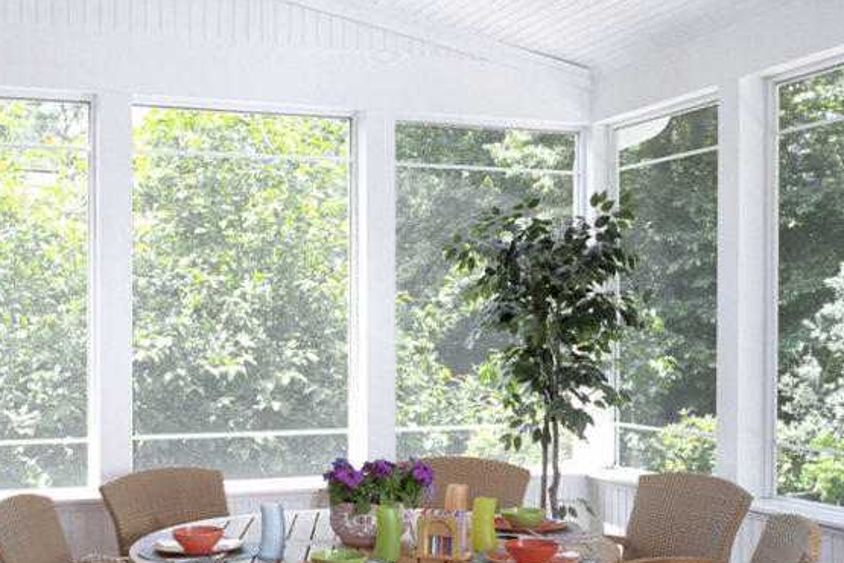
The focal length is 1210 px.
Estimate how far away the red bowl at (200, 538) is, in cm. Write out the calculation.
Edge pixels: (171, 535), (223, 535)
True span: about 15.6 cm
Apparent span = 223 - 171 = 52 px
Depth = focal length * true span / apparent span = 1210 * 15.6 / 52 = 363.0 cm
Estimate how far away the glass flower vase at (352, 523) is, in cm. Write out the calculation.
Edge pixels: (351, 503), (351, 548)
True span: about 14.0 cm
Apparent span = 548 - 503 = 45 px
Depth = focal length * true span / apparent span = 1210 * 14.0 / 45 = 376.4 cm
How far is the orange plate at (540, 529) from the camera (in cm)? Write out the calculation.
Edge pixels: (495, 524), (569, 525)
True span: about 25.0 cm
Apparent span = sqrt((569 - 495)^2 + (525 - 524)^2) = 74 px
Depth = focal length * true span / apparent span = 1210 * 25.0 / 74 = 408.8 cm
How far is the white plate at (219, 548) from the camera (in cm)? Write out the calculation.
Edge pixels: (152, 546), (243, 546)
True span: about 27.5 cm
Apparent span = 243 - 152 = 91 px
Depth = focal length * true span / apparent span = 1210 * 27.5 / 91 = 365.7 cm
